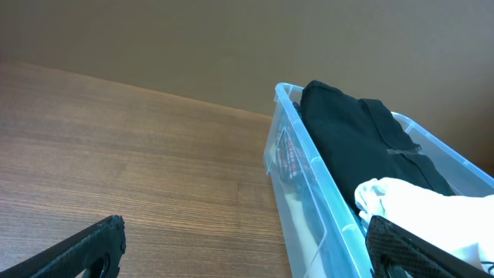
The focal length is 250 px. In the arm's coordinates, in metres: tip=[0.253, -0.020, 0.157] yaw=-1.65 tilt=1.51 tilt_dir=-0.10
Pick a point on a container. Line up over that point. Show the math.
Container: at (309, 177)
Where the gripper would land: below the picture
Gap right in the picture ≈ 0.082 m
Gap up in the picture ≈ 0.131 m
Picture right, in the arm's axes = (cos(yaw), sin(yaw)) = (cos(-1.65), sin(-1.65)) = (-0.079, -0.997)
Picture up, in the arm's axes = (-sin(yaw), cos(yaw)) = (0.997, -0.079)
Move = gap right × picture right + gap up × picture up = 0.082 × (-0.079, -0.997) + 0.131 × (0.997, -0.079) = (0.124, -0.092) m
New position = tip + move = (0.253, -0.020) + (0.124, -0.092) = (0.377, -0.112) m
Length of the move = √(0.124² + (-0.092)²) = 0.154 m
Lined up before moving (within 0.02 m)? 0.154 ≥ 0.02, so no
